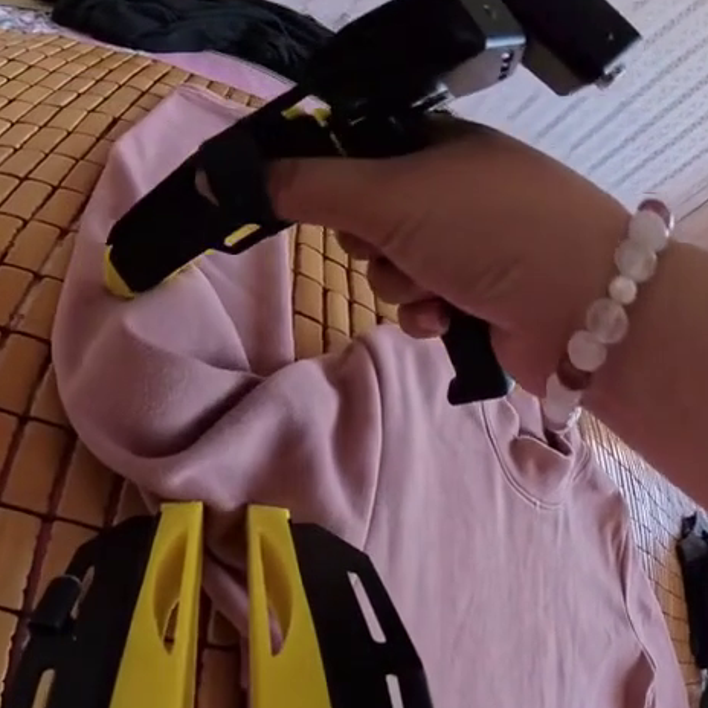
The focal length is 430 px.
Operator: How far into the scene is the point at (93, 693), counting from the camera?
Robot: about 1.7 in
Operator: Which has the lower depth value, the point at (548, 456) or the point at (43, 232)?
Robot: the point at (43, 232)
Operator: farther from camera: the point at (8, 363) or the point at (292, 304)?
Robot: the point at (292, 304)
Operator: How far away from the viewer does the point at (29, 586) sit?
Robot: about 3.9 in
Operator: please estimate depth for the point at (322, 327)
Robot: about 10.4 in
